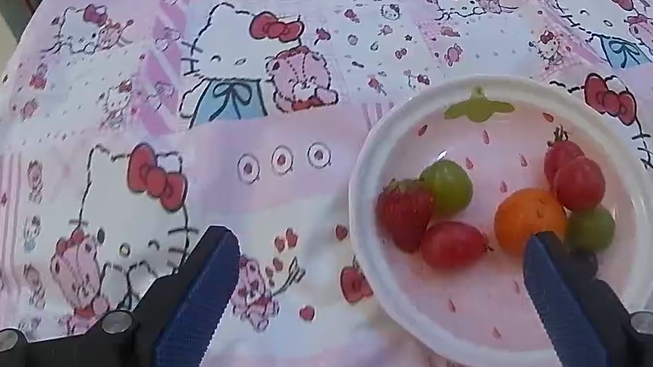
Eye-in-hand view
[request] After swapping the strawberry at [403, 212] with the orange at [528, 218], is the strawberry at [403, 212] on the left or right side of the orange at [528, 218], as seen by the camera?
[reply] right
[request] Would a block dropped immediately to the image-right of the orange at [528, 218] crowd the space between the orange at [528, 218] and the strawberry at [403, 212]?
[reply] no
